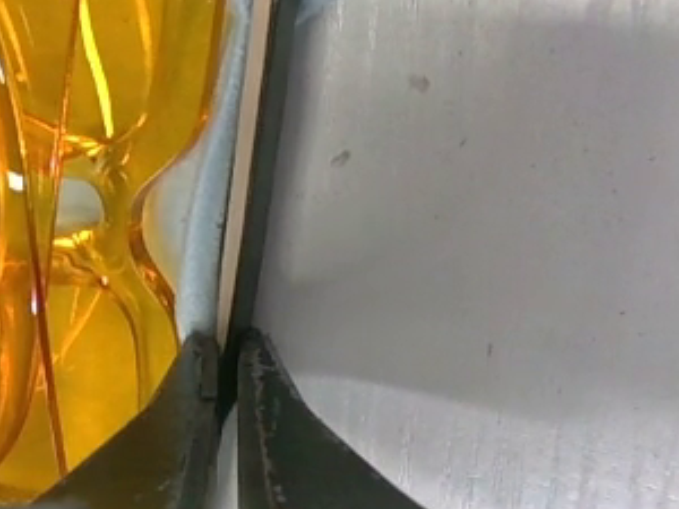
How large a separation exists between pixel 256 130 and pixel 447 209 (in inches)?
1.19

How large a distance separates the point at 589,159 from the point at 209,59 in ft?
0.18

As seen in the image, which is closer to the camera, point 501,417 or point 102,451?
point 102,451

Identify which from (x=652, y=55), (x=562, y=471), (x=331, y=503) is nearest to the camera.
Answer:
(x=331, y=503)

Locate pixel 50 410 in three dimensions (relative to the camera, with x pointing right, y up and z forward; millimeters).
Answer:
(-50, -27, 148)

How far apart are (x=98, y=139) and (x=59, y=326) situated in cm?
3.3

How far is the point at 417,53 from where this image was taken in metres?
0.12

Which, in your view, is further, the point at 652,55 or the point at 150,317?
the point at 150,317

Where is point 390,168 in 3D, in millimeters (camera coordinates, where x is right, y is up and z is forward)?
(7, 13, 131)

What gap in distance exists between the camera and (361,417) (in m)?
0.15

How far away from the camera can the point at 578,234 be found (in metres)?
0.12

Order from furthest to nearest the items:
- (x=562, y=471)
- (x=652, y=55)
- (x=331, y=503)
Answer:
(x=562, y=471) > (x=652, y=55) > (x=331, y=503)

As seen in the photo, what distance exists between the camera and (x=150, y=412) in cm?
10.4

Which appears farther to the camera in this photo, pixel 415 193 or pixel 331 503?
pixel 415 193

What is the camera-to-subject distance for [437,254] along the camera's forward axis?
0.436 ft

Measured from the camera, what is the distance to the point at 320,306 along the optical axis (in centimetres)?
14.4

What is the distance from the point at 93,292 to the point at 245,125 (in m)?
0.04

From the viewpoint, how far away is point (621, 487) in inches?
5.27

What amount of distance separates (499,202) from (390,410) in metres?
0.04

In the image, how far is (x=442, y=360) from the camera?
13.8cm

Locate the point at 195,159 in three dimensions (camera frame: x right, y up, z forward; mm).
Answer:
(-22, 14, 133)

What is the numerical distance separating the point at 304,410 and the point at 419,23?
0.06 metres

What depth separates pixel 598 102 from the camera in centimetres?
11.7
